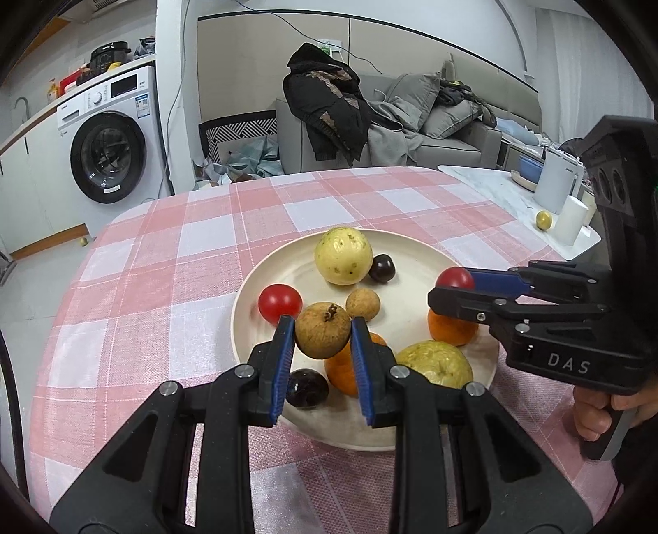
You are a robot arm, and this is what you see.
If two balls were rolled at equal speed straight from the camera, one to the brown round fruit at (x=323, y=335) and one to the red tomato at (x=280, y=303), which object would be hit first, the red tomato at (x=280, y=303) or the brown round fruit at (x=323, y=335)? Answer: the brown round fruit
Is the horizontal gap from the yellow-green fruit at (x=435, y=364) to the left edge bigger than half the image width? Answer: yes
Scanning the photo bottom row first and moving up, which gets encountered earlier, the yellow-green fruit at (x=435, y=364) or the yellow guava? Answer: the yellow-green fruit
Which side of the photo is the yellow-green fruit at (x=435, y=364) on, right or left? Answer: right
